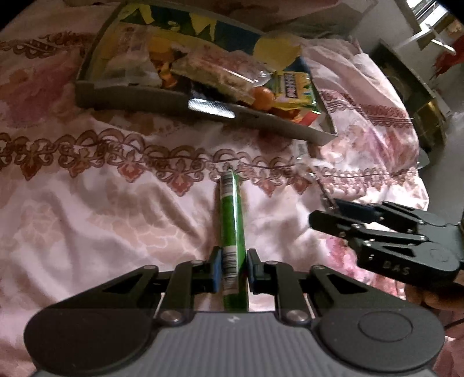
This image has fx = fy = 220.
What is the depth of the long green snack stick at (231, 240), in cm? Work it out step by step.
Real size ≈ 1.8 cm
Opposite edges: (220, 241), (244, 240)
Apparent size = sqrt((244 - 220)^2 + (241 - 240)^2) = 24 px
Depth = focal length * real size / apparent size = 220 * 1.8 / 24 = 16.5 cm
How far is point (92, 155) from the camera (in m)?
0.14
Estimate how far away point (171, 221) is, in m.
0.17
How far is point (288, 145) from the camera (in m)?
0.27
